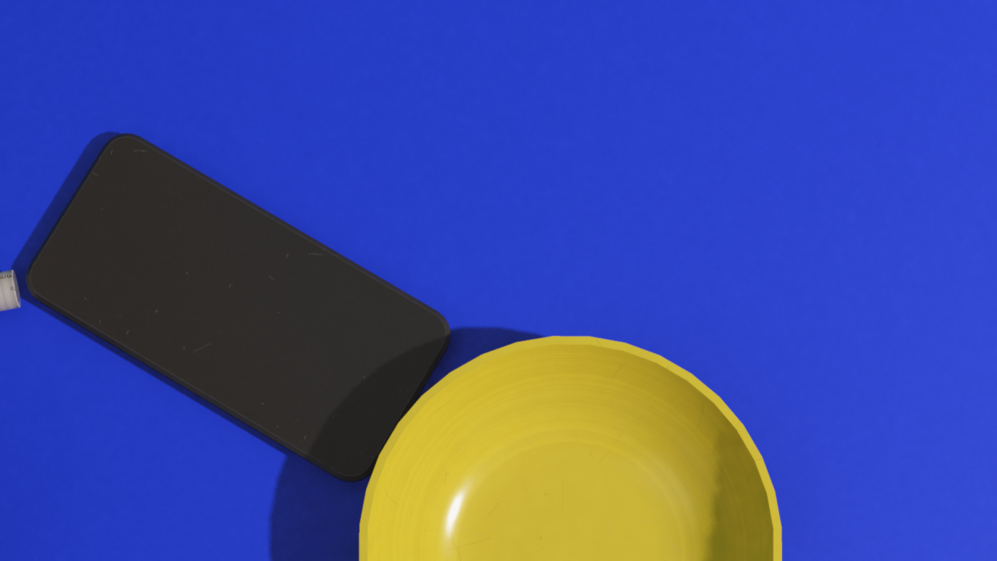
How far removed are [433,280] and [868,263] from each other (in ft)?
0.533

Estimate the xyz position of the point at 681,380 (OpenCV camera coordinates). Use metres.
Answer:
(0.066, 0.036, 1.323)

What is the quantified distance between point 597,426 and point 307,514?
112mm

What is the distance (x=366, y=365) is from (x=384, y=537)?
68 millimetres

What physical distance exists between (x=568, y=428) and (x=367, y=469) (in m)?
0.076

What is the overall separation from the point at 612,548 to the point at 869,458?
10.1cm

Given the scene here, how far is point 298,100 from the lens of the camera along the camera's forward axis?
1375mm

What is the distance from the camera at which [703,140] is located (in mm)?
1373

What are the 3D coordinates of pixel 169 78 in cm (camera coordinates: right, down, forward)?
(-12.4, -7.6, 137.7)

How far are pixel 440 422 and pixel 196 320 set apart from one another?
0.329 feet

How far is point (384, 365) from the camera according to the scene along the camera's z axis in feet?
4.429

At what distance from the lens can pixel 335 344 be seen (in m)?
1.351

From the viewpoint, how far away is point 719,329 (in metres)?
1.360

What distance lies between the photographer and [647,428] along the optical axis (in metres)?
1.342

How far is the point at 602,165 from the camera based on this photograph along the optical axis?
1.371 m

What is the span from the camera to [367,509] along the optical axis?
1.314 metres

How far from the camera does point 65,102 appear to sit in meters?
1.375

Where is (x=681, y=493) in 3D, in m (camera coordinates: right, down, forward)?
(0.067, 0.078, 1.343)
